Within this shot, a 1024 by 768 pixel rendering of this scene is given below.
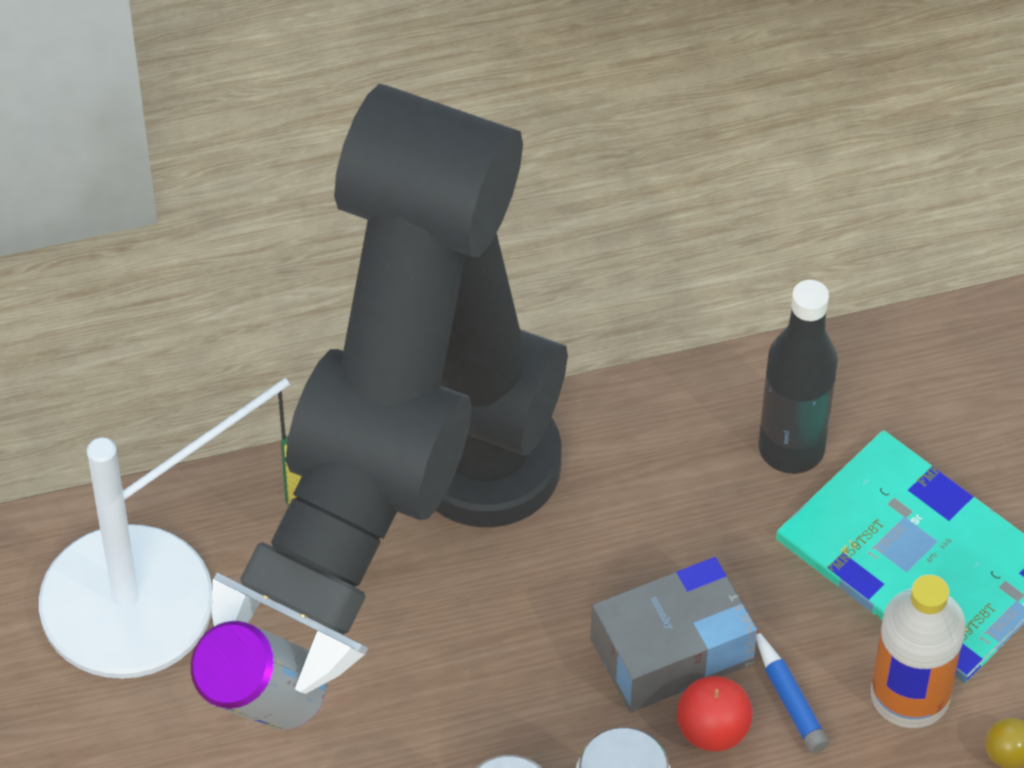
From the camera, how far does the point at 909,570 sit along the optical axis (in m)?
3.125

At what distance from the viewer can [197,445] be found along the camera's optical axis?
2983mm

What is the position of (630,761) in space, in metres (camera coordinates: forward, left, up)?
(2.903, -0.095, -0.304)

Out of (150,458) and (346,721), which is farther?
(150,458)

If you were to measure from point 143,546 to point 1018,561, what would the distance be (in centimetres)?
76.1

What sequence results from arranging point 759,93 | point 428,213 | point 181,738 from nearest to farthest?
1. point 428,213
2. point 181,738
3. point 759,93

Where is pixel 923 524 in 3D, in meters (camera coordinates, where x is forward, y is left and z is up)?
(3.152, -0.360, -0.123)

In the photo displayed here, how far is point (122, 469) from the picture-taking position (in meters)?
4.089

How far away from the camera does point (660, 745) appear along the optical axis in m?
2.913

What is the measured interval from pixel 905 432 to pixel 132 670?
72.1 centimetres

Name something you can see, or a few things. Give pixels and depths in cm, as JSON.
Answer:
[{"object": "box", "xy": [672, 634], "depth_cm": 303.5}, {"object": "can", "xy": [253, 675], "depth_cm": 265.6}]

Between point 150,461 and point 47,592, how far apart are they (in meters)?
0.991

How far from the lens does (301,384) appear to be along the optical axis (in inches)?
163.61

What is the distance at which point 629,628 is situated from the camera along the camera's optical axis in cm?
303.8

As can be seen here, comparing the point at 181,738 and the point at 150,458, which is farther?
the point at 150,458

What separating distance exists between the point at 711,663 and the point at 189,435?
1.205m

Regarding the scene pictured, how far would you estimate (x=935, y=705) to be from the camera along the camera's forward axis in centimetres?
302.9

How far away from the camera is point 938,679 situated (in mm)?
2990
